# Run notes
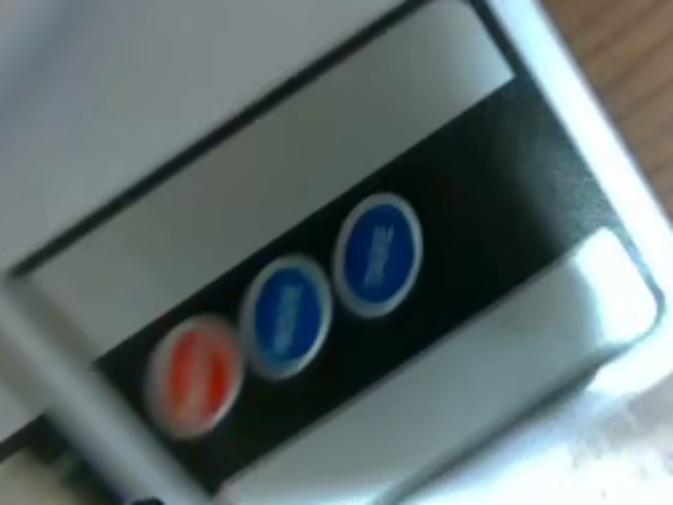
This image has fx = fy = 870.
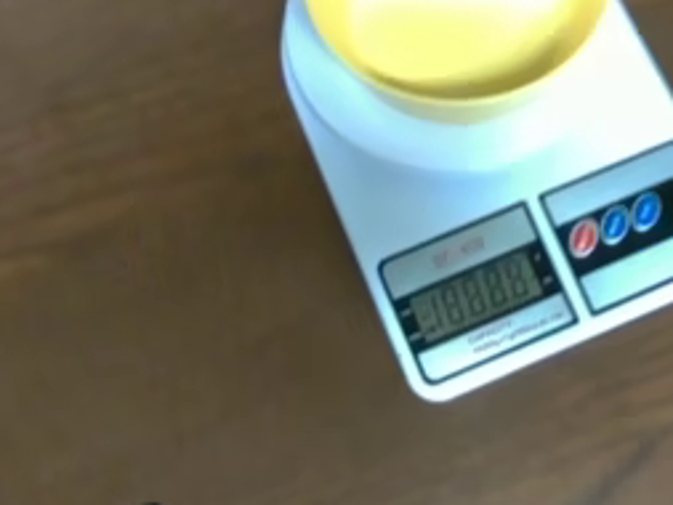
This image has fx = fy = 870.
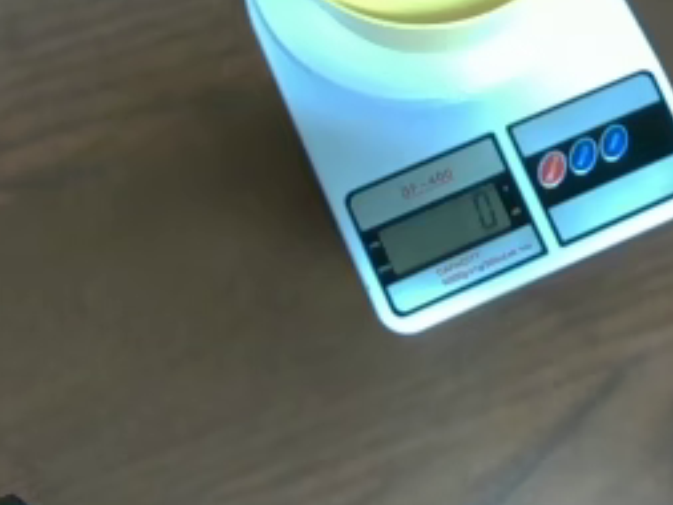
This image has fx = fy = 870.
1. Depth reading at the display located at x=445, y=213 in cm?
35.0
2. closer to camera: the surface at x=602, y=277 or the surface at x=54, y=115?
surface at x=602, y=277
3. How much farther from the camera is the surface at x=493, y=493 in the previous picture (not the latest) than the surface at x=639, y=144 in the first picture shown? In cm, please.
21.6
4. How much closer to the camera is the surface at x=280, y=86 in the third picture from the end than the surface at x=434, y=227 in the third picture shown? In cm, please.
24.2
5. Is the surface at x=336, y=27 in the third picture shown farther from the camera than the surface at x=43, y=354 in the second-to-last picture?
No
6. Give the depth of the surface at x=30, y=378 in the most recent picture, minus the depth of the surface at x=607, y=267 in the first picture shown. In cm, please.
26.5
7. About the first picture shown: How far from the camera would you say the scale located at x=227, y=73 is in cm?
10.8
